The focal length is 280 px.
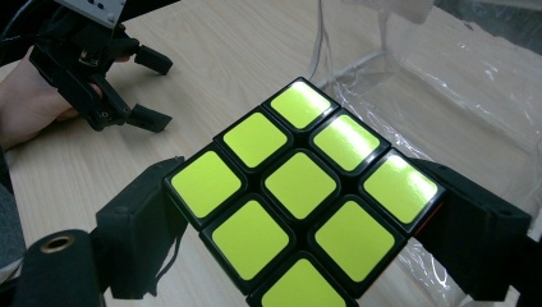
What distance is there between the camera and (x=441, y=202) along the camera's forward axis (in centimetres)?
7.4

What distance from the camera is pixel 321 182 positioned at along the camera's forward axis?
72mm

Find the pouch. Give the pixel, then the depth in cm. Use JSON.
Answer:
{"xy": [449, 83], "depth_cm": 33.8}

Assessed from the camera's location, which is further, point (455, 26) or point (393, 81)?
point (455, 26)

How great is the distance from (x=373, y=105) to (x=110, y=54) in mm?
296

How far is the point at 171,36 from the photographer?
0.408 m

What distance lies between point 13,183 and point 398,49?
1.562 ft

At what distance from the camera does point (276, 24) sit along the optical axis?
416 millimetres

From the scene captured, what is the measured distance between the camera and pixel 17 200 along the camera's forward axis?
10.50 inches

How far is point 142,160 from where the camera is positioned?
0.288 m

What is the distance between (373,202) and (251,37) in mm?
380

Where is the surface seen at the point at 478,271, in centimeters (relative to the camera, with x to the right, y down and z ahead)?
(5.1, 2.9, 6.7)

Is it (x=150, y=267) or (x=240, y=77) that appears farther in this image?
(x=240, y=77)

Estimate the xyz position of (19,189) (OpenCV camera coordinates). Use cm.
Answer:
(-24.8, 3.6, 27.3)

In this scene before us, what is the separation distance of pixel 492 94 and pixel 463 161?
119 mm

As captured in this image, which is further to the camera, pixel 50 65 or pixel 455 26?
pixel 455 26

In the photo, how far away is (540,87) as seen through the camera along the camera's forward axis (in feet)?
1.089

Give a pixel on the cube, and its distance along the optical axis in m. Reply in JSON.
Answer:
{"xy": [301, 192], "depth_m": 0.071}

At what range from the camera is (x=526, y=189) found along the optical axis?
0.257 metres
